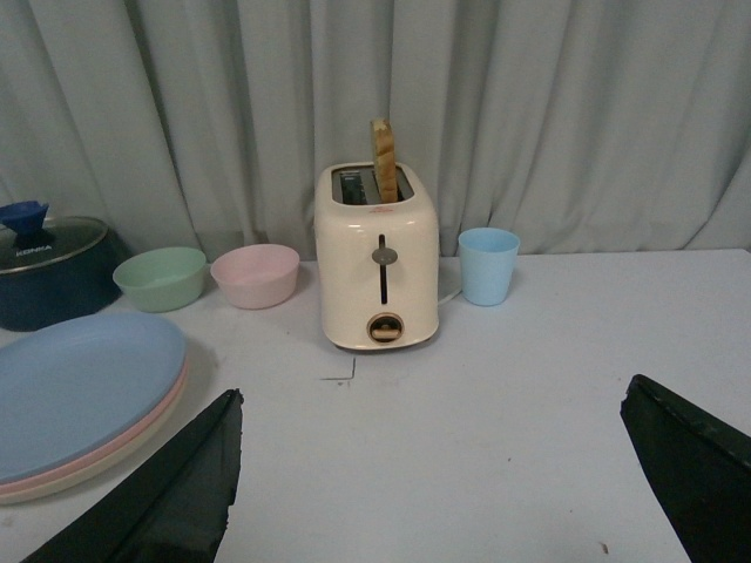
Question: Tell me how far the end effector's fingertips are from the cream toaster. Answer in a sentence.
Answer: The distance separating the cream toaster from the fingertips is 14.2 inches.

